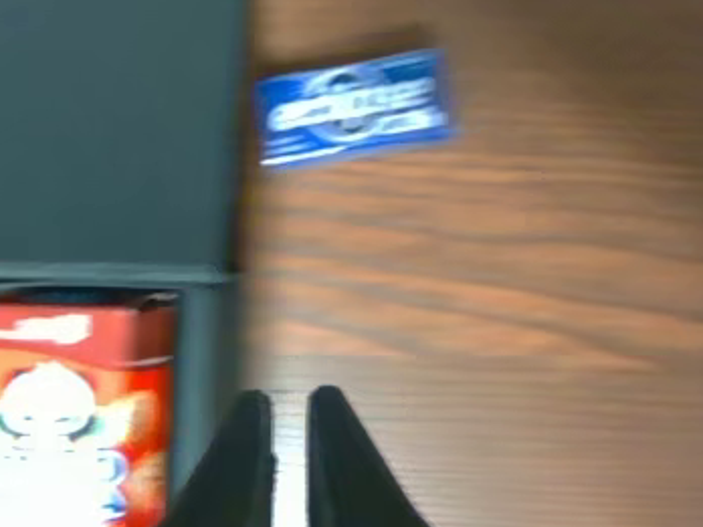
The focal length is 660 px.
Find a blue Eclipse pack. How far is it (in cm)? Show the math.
Pixel: (360, 108)
Endpoints: (261, 125), (446, 92)
Span in the image = √((446 - 261)² + (125 - 92)²) = 188 px
Real span ≈ 7.7 cm
Distance = focal length × real span / span in the image = 660 × 7.7 / 188 = 27.0 cm
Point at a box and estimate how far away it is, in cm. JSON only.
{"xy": [69, 362], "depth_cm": 24.4}
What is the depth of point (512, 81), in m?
0.291
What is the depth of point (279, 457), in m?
0.285
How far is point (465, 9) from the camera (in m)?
0.295
